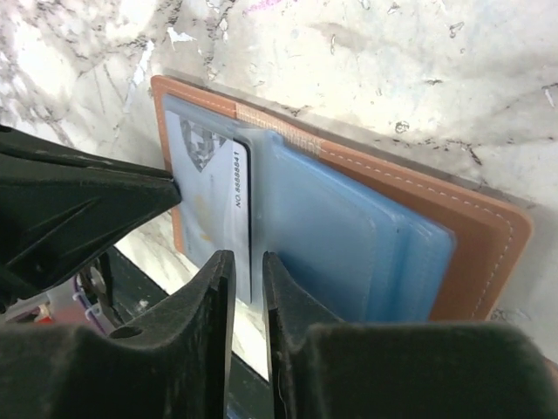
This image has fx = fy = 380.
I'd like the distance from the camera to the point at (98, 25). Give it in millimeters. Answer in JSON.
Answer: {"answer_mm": 205}
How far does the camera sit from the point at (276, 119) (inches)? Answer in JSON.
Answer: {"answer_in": 5.4}
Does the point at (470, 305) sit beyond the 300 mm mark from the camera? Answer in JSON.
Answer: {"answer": false}
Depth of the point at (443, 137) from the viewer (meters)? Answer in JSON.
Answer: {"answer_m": 0.102}
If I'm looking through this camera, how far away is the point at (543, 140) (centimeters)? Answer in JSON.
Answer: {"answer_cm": 8.7}
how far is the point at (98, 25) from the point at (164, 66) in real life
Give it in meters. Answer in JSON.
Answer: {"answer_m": 0.064}
